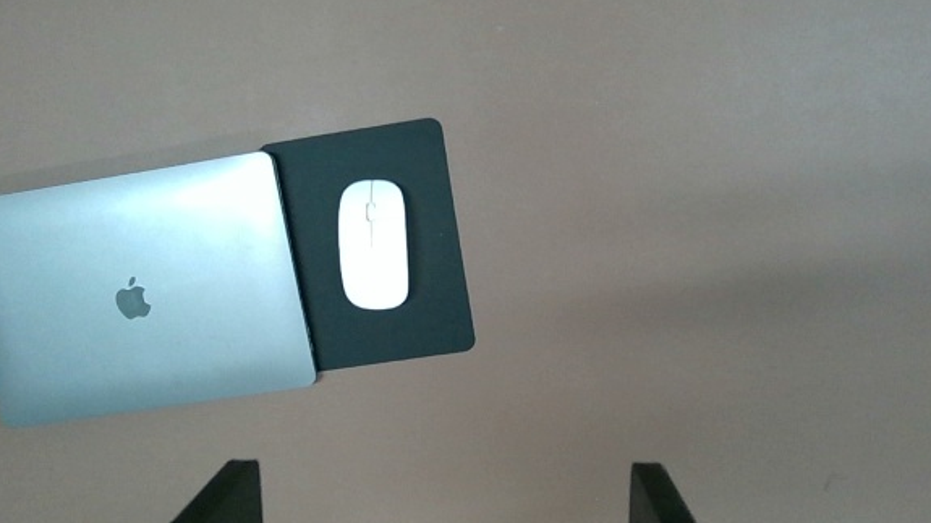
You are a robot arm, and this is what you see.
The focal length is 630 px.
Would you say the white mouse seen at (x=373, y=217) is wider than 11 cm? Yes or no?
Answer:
no
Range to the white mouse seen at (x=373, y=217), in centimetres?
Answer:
roughly 53.5 cm
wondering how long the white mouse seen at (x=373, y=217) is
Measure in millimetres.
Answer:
roughly 112 mm
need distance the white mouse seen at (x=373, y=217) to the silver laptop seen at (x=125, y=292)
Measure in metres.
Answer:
roughly 0.235 m
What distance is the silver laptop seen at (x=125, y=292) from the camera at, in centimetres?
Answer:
roughly 55.5 cm
